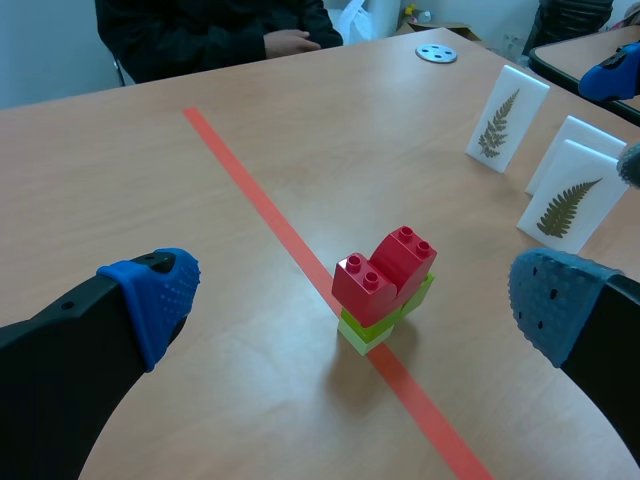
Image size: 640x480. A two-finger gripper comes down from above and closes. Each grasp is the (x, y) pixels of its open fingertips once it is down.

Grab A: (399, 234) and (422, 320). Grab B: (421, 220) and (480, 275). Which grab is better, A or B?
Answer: A

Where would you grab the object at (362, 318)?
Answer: [[367, 245], [424, 308]]

